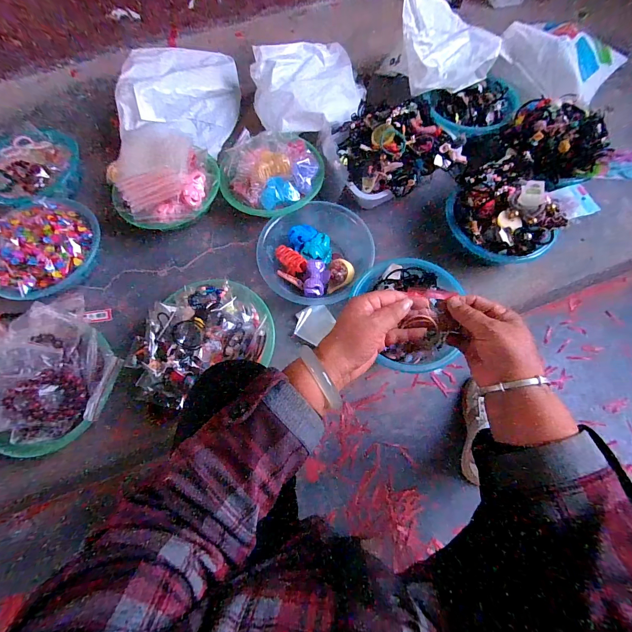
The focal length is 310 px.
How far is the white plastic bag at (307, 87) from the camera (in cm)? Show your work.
Endpoints: (255, 90), (365, 90)
Actual span ~ 27.5 cm
Span in the image = 365 - 255 = 110 px
Depth = focal length * actual span / span in the image = 310 * 27.5 / 110 = 77.5 cm
